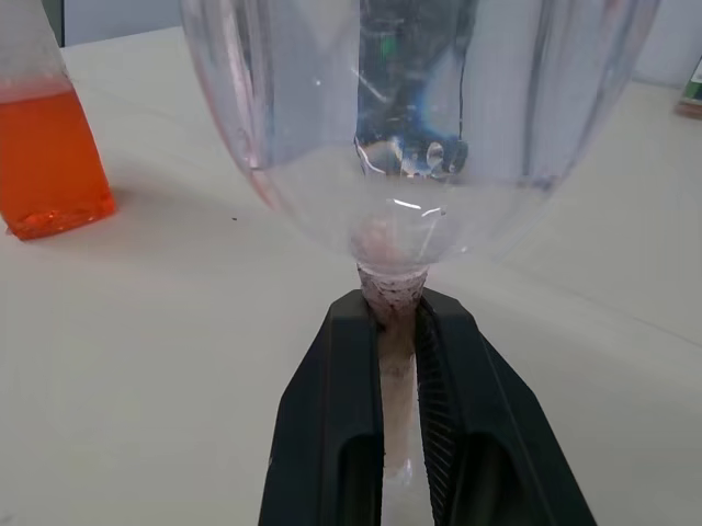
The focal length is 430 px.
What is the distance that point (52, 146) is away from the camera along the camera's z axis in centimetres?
21.2

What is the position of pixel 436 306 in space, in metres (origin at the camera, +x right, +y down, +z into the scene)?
(0.017, 0.008, 0.081)

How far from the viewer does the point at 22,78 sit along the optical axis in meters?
0.198

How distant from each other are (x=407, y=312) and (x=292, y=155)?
38mm

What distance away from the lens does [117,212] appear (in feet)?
0.775

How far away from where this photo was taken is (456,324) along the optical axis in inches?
2.99

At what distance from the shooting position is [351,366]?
67 mm

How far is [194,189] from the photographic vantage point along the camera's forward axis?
0.831 feet

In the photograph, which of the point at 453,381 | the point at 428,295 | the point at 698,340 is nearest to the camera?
the point at 453,381

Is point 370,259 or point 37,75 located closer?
point 370,259

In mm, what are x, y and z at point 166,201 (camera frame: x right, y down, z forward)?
(-102, -36, 244)

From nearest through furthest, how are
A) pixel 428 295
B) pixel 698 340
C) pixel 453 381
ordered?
pixel 453 381
pixel 428 295
pixel 698 340

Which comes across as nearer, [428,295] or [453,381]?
[453,381]

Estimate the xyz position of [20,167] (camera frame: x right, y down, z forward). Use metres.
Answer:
(-0.158, -0.048, 0.208)

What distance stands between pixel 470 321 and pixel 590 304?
141mm

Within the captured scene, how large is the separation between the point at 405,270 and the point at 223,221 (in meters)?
0.167

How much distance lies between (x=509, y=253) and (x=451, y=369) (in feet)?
0.528

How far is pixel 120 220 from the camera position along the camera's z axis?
0.754ft

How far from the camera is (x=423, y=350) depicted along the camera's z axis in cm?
7.9

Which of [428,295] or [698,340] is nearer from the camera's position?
[428,295]

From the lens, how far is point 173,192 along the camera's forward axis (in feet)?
0.821

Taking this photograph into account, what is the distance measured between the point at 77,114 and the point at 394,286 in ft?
0.690
